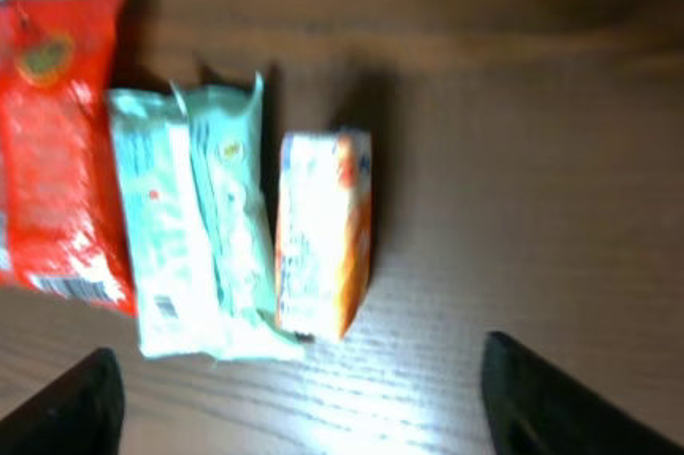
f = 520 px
If each half of the frame held a separate inventory, which half's inventory, right or left, would contain the red snack bag at (37, 176)?
Options: left | right
Answer:
left
Because of the red snack bag at (37, 176), which side of the frame is the risky lane, left or right?
Options: right | left
Answer:
left
Where, right or left, would the barcode at (76, 287) be in a left-right mirrored copy of the picture?
Options: left | right
Answer:
right
